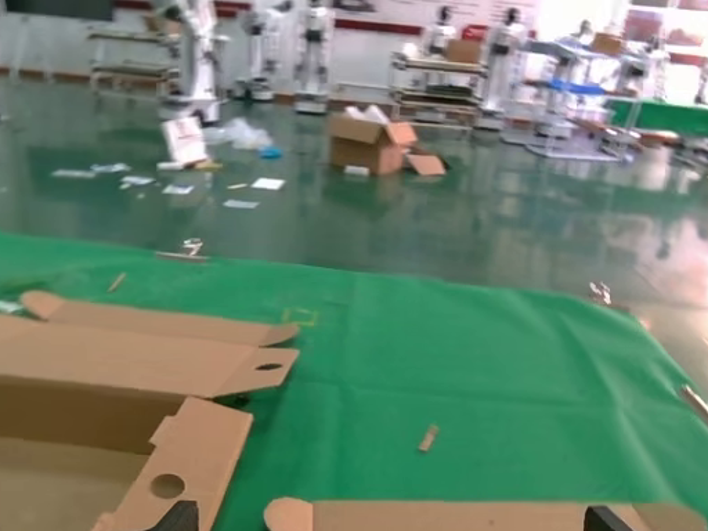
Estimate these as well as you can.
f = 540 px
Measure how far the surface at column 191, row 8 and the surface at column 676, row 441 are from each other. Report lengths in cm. Approximately 537.2 cm
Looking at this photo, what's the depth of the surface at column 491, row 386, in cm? Approximately 53.8 cm
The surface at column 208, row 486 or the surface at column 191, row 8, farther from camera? The surface at column 191, row 8
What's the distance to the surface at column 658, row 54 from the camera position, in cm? Approximately 533.6 cm
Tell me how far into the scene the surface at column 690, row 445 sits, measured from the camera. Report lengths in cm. Approximately 47.6 cm
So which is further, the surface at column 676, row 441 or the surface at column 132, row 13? The surface at column 132, row 13
